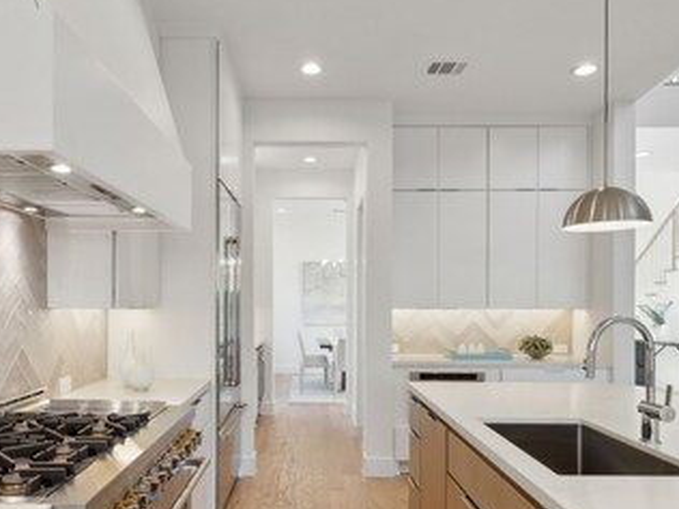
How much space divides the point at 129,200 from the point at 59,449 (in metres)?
0.85

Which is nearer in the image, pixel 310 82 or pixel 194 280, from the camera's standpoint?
pixel 194 280

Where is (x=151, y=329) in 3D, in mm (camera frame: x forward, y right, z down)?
(3644, -1095, 441)

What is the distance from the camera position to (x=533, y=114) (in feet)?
18.8

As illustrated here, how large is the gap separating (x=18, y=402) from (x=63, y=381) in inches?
16.5

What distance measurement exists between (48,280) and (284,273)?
8.68 metres

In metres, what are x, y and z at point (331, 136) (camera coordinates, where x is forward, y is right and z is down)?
(5.27, -0.07, -0.94)

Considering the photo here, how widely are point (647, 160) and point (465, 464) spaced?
598cm

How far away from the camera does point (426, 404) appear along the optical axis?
302 centimetres

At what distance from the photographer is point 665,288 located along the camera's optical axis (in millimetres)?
9871

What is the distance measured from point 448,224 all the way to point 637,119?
6.01ft

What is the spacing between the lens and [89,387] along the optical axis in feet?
10.6

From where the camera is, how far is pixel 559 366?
17.4ft

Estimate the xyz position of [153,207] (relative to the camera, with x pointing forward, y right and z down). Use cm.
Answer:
(240, -70, -17)

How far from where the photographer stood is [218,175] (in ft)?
12.6

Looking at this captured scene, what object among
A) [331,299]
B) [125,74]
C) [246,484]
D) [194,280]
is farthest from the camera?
[331,299]

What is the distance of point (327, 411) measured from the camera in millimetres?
7859

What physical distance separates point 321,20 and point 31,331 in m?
2.35

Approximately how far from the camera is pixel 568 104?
5523mm

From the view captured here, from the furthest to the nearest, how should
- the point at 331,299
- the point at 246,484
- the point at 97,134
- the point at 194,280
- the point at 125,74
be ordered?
the point at 331,299
the point at 246,484
the point at 194,280
the point at 125,74
the point at 97,134

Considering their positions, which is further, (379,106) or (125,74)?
(379,106)

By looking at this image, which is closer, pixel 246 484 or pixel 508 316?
pixel 246 484

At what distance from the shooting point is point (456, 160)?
226 inches
